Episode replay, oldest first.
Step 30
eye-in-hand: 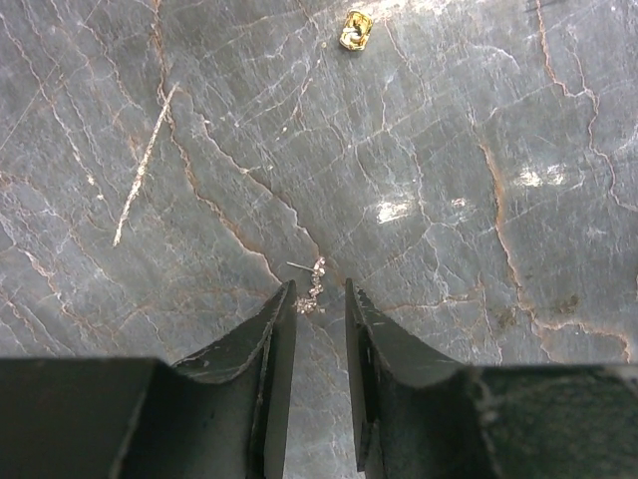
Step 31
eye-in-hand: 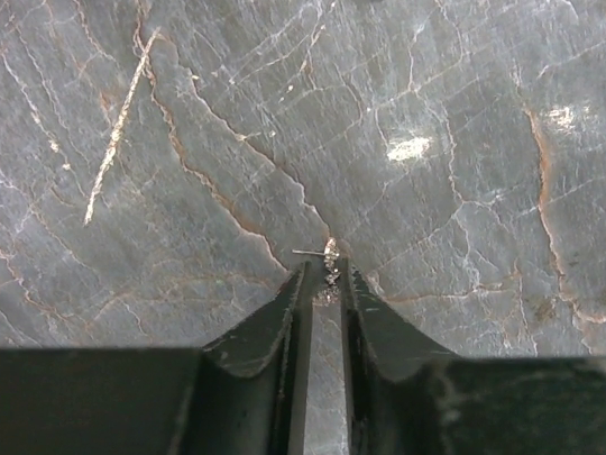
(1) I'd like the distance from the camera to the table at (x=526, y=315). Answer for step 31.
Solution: 15.4 centimeters.
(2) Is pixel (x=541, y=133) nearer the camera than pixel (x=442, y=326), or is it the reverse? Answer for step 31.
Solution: Pixel (x=541, y=133).
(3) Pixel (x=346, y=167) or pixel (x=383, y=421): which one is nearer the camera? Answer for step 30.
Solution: Pixel (x=383, y=421).
